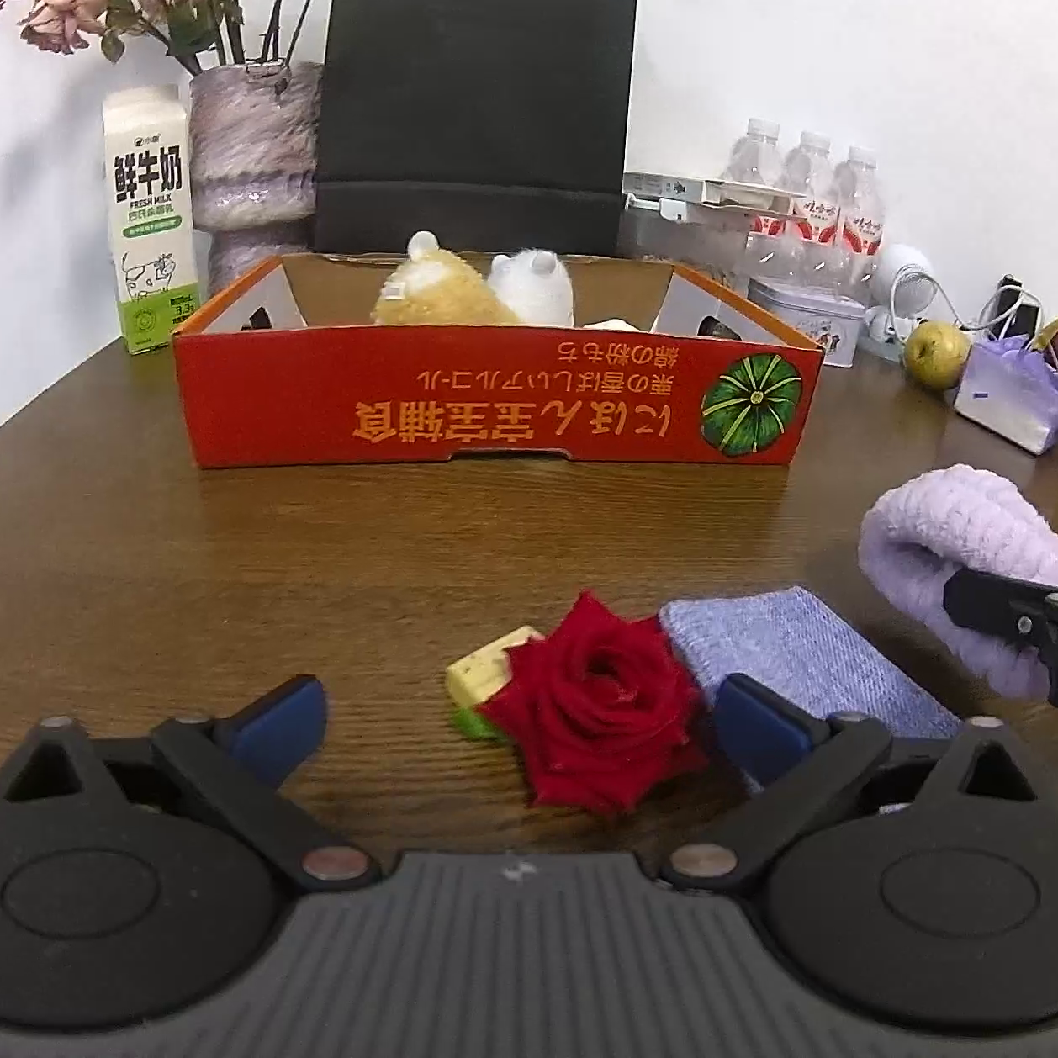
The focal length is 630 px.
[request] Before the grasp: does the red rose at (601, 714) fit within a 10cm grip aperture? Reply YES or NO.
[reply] YES
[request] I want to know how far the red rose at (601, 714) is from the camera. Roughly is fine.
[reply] 14cm
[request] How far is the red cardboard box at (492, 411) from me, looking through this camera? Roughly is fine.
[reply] 29cm
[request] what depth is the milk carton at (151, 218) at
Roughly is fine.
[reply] 40cm
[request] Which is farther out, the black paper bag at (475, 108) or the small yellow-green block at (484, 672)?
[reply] the black paper bag
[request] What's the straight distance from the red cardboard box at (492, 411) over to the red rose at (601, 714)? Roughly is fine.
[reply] 18cm
